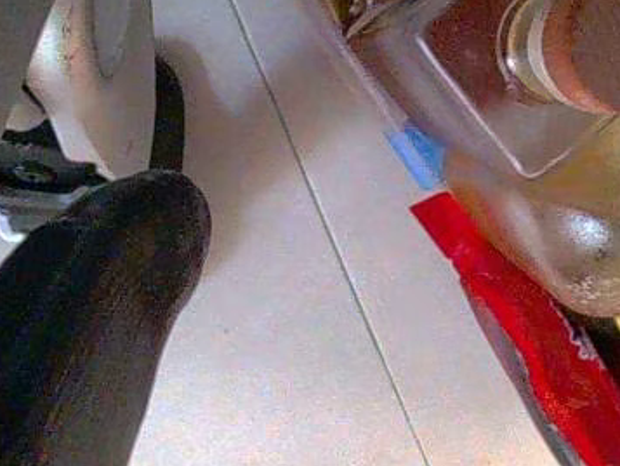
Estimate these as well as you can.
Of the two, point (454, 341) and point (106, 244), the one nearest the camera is point (106, 244).
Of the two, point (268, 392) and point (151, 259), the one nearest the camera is point (151, 259).
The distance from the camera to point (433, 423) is 65.0 centimeters.
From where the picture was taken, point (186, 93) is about 57.4 centimeters away.
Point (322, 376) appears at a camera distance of 63.9 centimeters.
